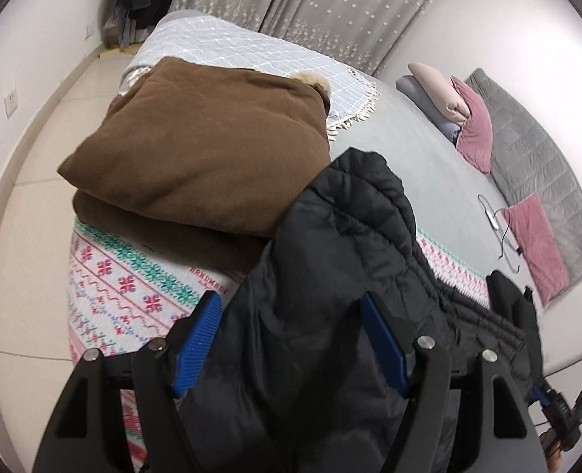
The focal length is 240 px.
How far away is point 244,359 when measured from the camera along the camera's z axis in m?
0.11

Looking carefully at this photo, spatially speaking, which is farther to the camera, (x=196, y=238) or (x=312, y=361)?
(x=196, y=238)

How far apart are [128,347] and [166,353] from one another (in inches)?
4.79

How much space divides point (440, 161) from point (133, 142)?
1.01 meters

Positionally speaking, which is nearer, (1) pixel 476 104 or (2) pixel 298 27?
(1) pixel 476 104

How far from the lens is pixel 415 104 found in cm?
139.6

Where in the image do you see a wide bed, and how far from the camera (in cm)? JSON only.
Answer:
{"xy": [430, 174], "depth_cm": 65.5}

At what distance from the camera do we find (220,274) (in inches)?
8.18

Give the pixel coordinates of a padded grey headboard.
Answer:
(544,158)

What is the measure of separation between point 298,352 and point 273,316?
0.02 metres

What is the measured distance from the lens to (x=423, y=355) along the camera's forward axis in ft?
0.21

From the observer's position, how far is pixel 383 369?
77 mm

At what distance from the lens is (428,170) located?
0.67 meters

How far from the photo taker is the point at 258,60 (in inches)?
22.84

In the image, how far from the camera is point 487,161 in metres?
1.29

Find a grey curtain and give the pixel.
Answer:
(339, 20)

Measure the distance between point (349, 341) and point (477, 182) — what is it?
4.751ft

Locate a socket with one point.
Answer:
(11, 102)

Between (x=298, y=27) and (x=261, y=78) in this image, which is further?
(x=298, y=27)

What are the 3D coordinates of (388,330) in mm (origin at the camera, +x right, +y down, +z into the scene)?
(36, 35, 80)

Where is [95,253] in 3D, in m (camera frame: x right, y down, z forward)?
(-0.170, 0.015, 0.160)
